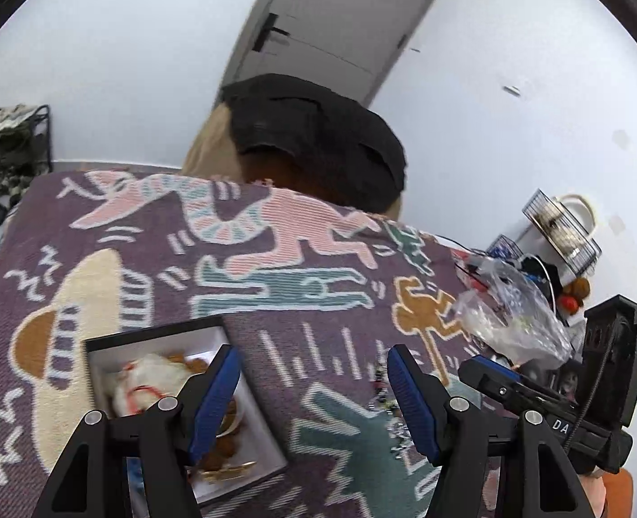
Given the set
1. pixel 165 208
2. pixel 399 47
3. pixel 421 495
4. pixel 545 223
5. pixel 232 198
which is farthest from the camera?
pixel 399 47

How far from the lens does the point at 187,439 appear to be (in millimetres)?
59

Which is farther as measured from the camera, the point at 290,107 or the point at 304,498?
the point at 290,107

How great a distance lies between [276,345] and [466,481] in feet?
0.733

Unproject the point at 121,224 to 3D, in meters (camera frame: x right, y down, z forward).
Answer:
(-0.226, -0.044, 0.258)

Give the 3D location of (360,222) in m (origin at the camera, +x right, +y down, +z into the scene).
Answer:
(0.070, -0.061, 0.457)

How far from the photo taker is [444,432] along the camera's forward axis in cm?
6.3

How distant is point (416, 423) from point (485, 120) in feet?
3.969

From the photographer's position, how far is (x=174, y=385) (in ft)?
0.511

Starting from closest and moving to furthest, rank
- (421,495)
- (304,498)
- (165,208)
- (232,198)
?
(304,498) → (421,495) → (165,208) → (232,198)

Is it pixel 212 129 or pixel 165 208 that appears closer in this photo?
pixel 165 208

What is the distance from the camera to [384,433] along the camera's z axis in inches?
8.86

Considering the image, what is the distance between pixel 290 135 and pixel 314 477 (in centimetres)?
53.7

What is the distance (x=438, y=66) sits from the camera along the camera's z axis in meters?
1.060

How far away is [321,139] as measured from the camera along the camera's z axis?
572 mm

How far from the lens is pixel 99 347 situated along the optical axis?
12.8cm

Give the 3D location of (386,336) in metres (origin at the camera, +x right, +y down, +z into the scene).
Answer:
(0.084, 0.094, 0.323)

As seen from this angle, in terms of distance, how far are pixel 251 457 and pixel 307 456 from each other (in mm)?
53

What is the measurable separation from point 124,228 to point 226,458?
26.1 cm

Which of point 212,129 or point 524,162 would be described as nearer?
point 212,129

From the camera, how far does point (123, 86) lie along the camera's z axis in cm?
96.3

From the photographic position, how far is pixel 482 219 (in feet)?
2.985

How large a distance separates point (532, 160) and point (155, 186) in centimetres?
108.3
